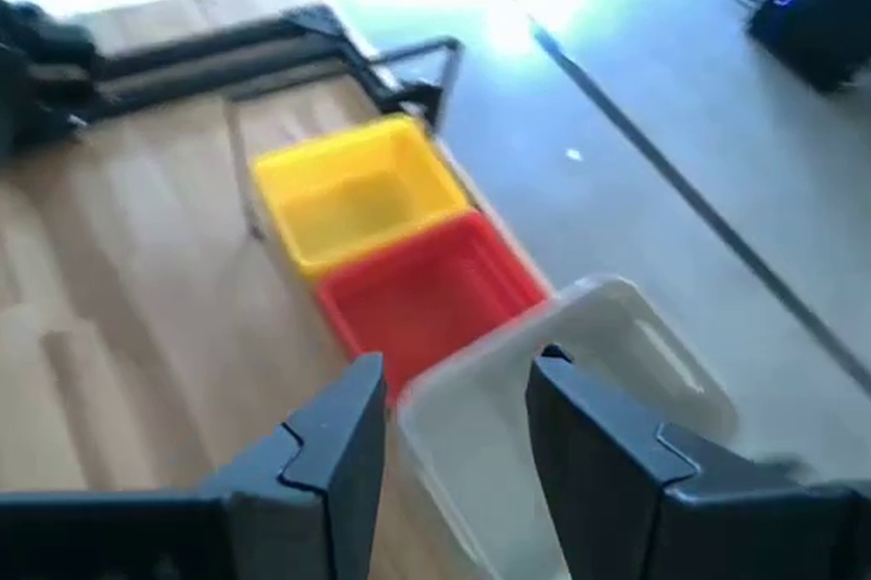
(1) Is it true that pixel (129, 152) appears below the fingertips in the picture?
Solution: no
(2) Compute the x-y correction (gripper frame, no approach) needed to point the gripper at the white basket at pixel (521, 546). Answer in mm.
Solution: right by 78, then down by 287
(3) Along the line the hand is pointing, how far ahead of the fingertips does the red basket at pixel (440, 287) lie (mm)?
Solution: 406
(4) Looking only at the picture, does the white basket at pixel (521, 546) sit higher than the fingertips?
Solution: no
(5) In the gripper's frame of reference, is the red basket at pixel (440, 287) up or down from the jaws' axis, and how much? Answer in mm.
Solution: down by 140
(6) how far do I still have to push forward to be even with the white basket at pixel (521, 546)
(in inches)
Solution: 9.1
